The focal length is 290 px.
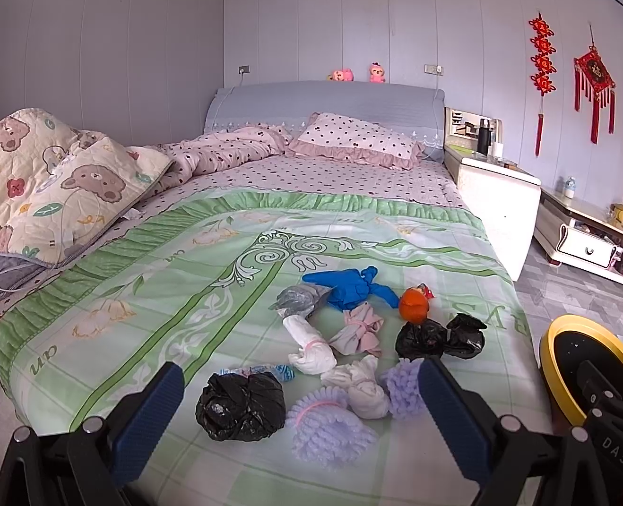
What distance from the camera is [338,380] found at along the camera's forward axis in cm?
27.8

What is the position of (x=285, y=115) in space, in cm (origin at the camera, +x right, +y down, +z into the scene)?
(-19.3, -109.9, 212.6)

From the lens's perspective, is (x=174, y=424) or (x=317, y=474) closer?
(x=317, y=474)

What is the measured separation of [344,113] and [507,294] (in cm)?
191.5

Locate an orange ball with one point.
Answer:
(414,304)

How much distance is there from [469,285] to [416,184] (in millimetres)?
856

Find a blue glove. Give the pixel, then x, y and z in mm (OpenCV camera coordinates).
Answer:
(349, 284), at (57, 47, 434)

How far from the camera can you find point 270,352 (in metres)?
0.343

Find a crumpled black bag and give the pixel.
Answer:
(439,338)

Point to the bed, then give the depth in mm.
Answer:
[186,253], 592 mm

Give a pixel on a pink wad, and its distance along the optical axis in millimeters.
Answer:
[358, 331], 342 millimeters

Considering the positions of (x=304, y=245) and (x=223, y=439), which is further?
(x=304, y=245)

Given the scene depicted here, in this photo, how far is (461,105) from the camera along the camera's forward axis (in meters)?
1.956

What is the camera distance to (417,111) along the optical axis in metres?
1.874

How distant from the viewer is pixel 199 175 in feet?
4.414

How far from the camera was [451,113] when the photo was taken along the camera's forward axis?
1.847 meters

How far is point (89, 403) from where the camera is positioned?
0.224 metres

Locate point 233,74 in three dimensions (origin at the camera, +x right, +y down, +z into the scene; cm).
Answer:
(-75.0, -180.5, 244.1)

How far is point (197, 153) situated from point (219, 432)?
1.340 metres

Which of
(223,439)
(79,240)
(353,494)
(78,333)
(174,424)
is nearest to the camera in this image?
(353,494)

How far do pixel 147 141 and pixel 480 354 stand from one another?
2.323 metres

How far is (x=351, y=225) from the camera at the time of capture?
2.400ft
